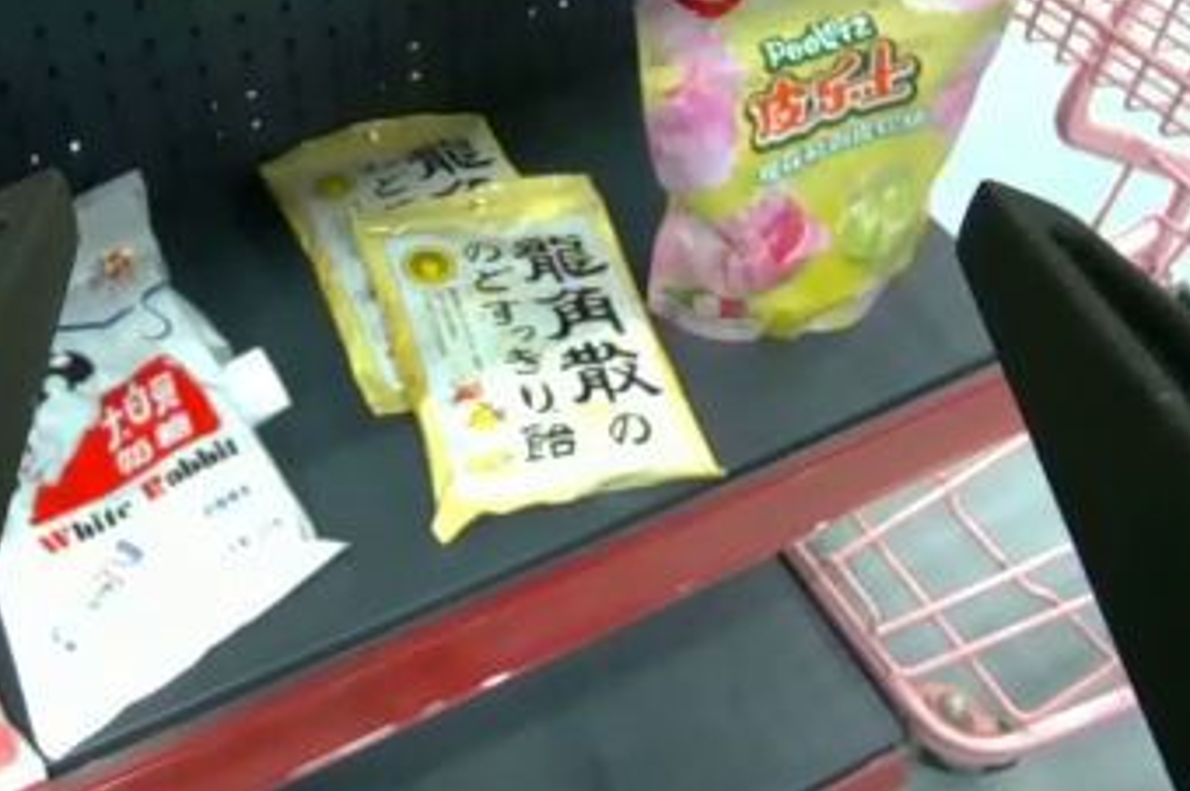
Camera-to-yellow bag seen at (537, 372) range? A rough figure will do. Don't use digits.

Five hundred thirty millimetres

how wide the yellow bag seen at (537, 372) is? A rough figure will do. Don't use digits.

One hundred twenty-one millimetres

